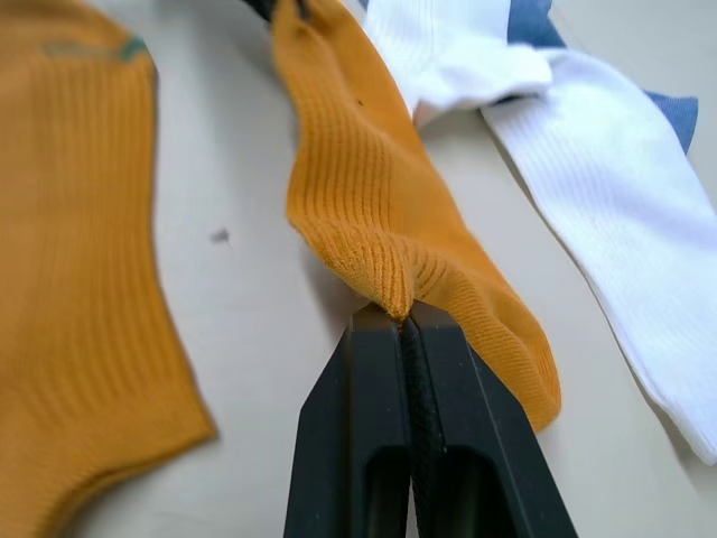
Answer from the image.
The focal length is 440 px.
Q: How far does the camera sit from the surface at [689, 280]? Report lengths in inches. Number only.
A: 6.7
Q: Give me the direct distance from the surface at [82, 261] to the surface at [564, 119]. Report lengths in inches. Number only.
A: 7.9
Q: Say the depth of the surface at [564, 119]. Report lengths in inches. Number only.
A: 7.7
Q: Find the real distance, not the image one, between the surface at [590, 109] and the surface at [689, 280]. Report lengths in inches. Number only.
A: 3.4
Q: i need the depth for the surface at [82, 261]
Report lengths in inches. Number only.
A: 5.4
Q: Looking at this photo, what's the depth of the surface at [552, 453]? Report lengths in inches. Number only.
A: 5.3
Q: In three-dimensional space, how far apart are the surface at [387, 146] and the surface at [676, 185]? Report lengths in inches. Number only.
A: 5.5
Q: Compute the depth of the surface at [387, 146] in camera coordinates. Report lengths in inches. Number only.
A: 5.3
